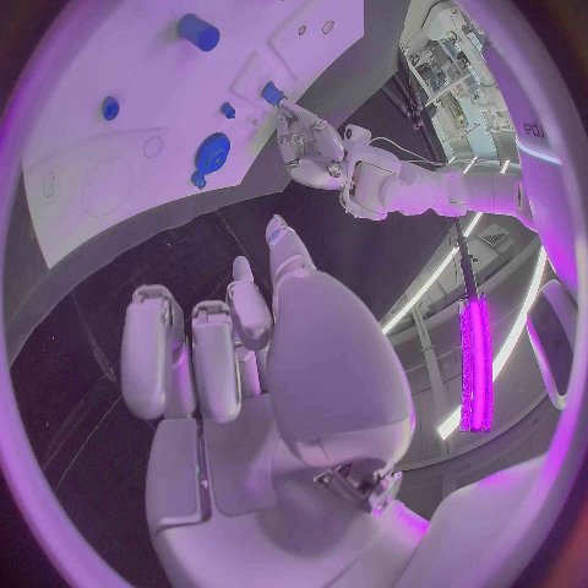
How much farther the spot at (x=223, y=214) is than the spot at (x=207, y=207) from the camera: 55.8 cm.
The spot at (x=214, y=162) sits 20.9 cm from the camera.
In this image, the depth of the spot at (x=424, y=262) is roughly 92.5 cm.
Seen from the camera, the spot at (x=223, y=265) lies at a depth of 86.1 cm.
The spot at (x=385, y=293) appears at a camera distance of 107.2 cm.
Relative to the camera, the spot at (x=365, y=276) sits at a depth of 102.9 cm.
